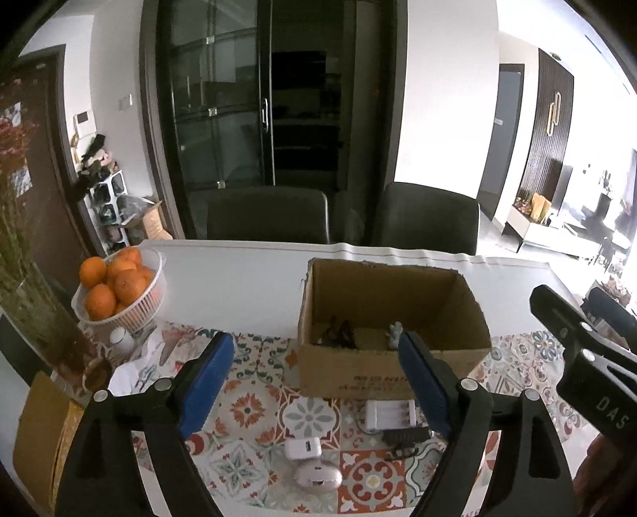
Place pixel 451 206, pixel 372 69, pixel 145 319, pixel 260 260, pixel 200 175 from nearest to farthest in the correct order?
pixel 145 319 → pixel 260 260 → pixel 451 206 → pixel 372 69 → pixel 200 175

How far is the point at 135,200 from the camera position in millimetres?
1305

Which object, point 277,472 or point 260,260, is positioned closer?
point 277,472

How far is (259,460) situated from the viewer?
10.01 inches

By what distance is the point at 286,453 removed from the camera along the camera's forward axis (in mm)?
236

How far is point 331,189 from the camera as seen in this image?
5.916ft

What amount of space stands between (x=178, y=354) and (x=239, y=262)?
0.307m

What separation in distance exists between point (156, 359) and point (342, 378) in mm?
267

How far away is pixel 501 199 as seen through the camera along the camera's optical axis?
7.315 ft

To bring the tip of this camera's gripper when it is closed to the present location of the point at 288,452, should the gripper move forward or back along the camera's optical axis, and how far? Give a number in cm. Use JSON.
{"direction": "forward", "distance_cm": 10.5}

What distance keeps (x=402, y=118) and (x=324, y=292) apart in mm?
1182

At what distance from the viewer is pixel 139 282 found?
37.9cm

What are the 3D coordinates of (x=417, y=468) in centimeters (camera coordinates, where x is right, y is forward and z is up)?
(14.2, 23.6, -27.8)

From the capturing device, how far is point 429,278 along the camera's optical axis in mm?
340

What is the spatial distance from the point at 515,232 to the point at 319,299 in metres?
2.775

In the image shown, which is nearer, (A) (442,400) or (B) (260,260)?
(A) (442,400)

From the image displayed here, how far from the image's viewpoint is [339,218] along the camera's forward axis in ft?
5.756

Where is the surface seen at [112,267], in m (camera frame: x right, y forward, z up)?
(-0.422, 0.378, 0.007)

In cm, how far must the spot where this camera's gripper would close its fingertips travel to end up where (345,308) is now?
27.1

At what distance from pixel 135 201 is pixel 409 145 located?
1787mm

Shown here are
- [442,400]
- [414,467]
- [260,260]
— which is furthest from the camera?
[260,260]

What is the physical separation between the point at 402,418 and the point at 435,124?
54.69 inches

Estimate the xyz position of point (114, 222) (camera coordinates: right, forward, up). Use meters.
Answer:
(-1.436, 1.289, 0.344)

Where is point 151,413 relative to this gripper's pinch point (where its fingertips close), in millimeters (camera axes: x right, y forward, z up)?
(-52, -76, -10)

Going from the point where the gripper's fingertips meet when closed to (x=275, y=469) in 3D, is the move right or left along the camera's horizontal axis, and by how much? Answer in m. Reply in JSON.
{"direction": "left", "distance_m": 0.054}

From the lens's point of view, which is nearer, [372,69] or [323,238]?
[323,238]

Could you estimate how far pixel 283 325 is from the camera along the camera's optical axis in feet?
1.446
